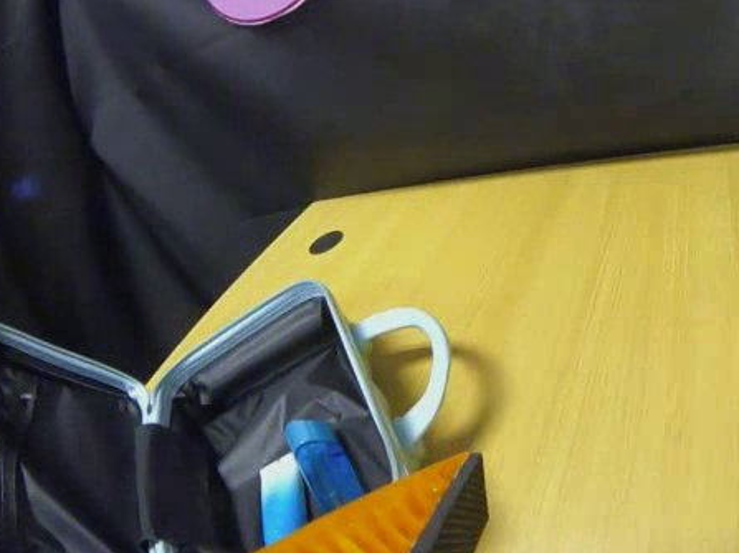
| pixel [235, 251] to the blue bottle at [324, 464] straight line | 78 cm |
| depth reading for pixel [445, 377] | 38 cm |
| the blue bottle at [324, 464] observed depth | 38 cm |
